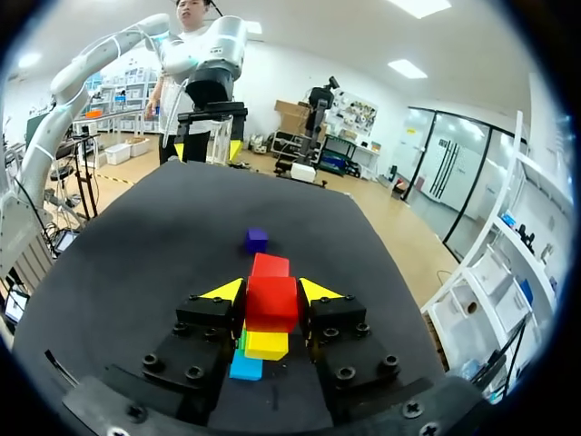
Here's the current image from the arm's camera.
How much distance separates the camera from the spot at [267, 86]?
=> About 3.39 m
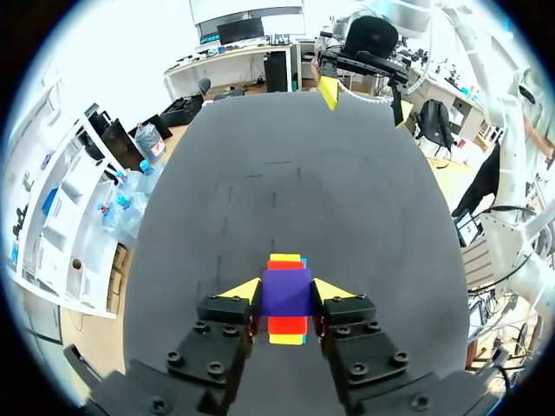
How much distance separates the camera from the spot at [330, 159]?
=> About 0.36 m
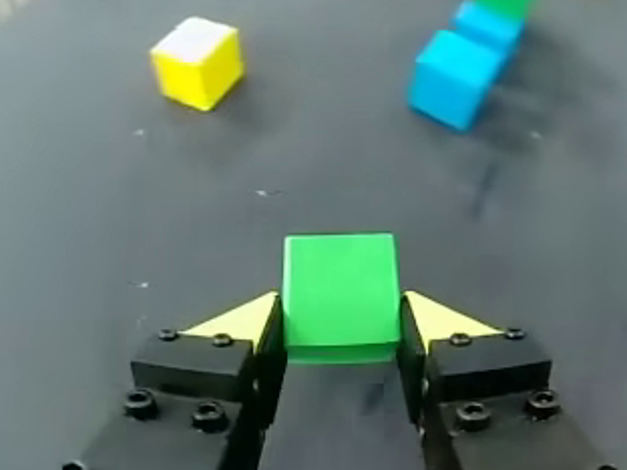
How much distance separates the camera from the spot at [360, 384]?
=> About 0.14 m
